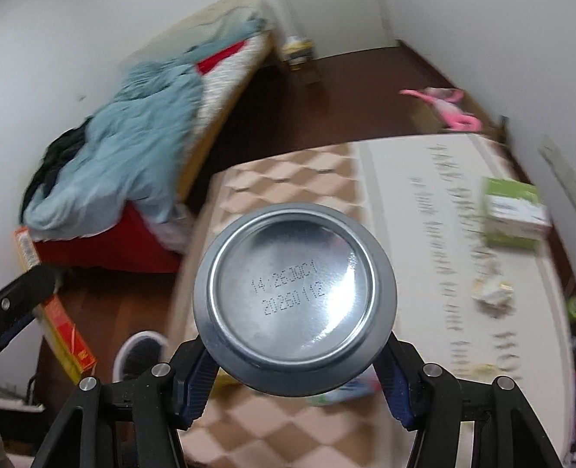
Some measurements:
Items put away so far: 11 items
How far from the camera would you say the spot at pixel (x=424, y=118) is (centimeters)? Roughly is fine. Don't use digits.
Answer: one hundred centimetres
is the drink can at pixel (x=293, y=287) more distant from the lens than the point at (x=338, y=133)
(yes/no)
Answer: no
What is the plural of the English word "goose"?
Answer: Geese
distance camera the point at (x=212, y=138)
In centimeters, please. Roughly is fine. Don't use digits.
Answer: one hundred six centimetres
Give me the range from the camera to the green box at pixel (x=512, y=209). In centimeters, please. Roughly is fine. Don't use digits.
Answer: twenty-five centimetres
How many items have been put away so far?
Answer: 11 items
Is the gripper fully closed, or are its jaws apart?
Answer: Jaws apart
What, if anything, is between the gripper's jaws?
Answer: A round metal can is held between the jaws, with its end facing the camera.
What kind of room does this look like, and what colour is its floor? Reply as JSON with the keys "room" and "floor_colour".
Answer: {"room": "bedroom", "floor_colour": "dark brown"}
